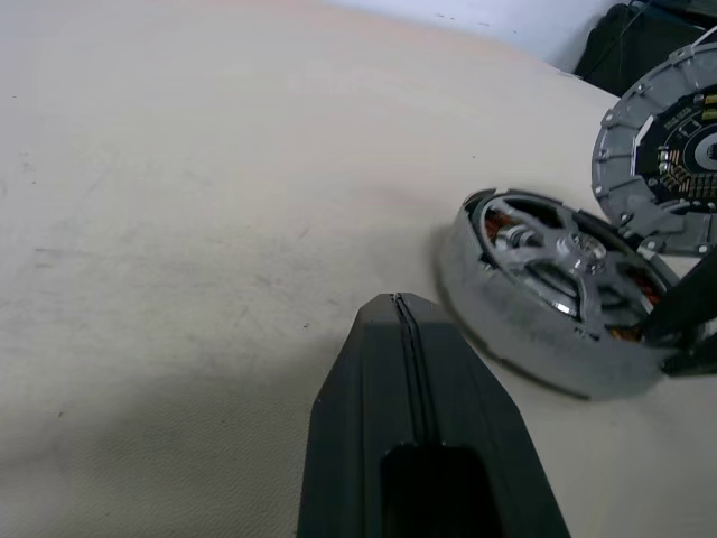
The point at [702, 53] vs the point at [132, 439]: how much deeper into the scene is the first?
a. 3 cm
b. 5 cm
b
Need the closer of the point at [485, 303] and the point at [341, 187] to the camera.
a. the point at [341, 187]
b. the point at [485, 303]
b
From the camera's point of view, is the point at [710, 163] or the point at [43, 476] farther away?
a. the point at [710, 163]
b. the point at [43, 476]
a
